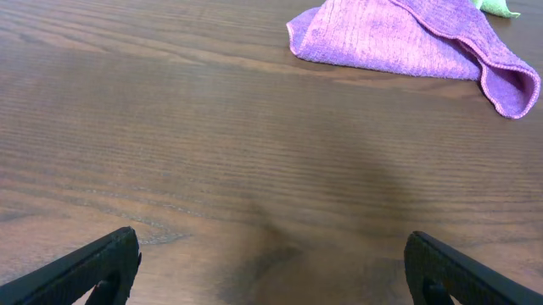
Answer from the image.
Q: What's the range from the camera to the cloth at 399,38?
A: 288 mm
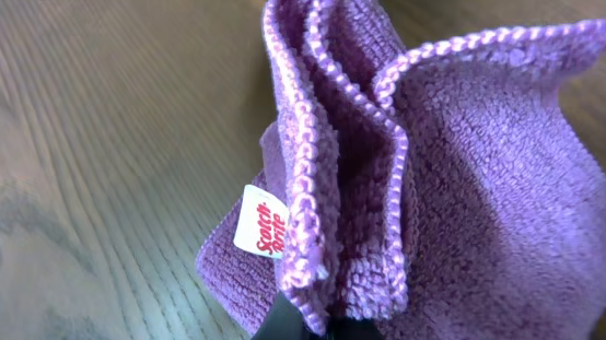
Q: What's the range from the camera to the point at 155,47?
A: 253 mm
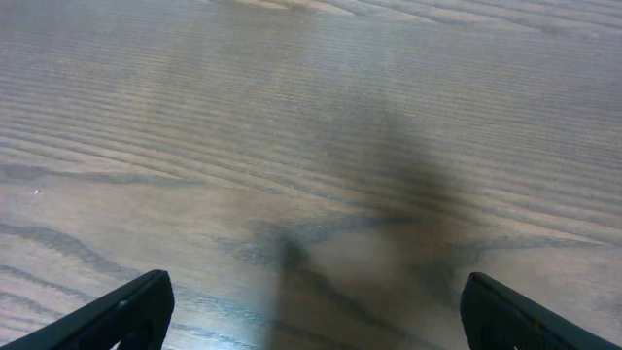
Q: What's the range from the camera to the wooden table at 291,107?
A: 237 mm
